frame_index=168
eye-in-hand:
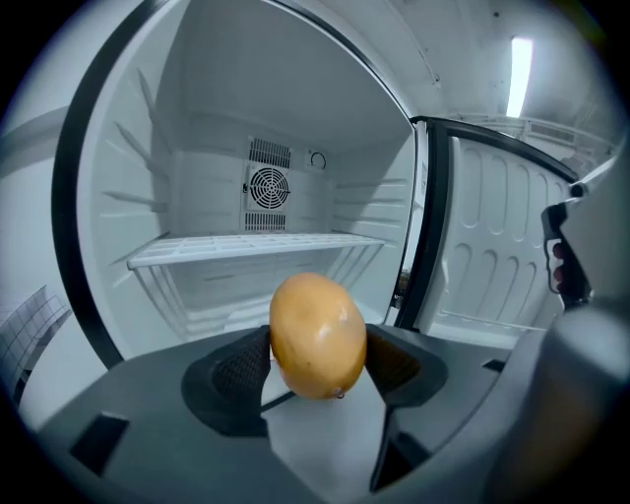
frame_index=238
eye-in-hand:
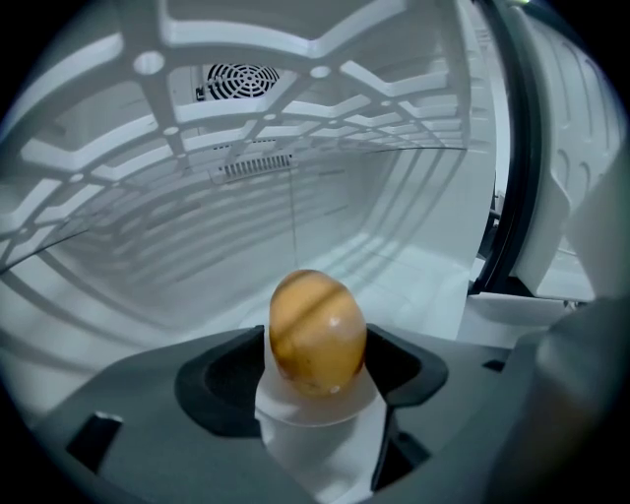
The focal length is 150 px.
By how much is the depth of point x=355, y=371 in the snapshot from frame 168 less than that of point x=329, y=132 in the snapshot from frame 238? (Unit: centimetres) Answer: 2.7 cm
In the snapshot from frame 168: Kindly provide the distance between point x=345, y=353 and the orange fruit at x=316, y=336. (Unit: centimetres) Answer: ~1.7 cm
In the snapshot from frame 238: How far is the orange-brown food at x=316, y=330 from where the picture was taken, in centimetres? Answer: ~6.9 cm
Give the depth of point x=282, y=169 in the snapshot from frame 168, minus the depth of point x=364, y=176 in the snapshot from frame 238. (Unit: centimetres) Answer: 4.7 cm
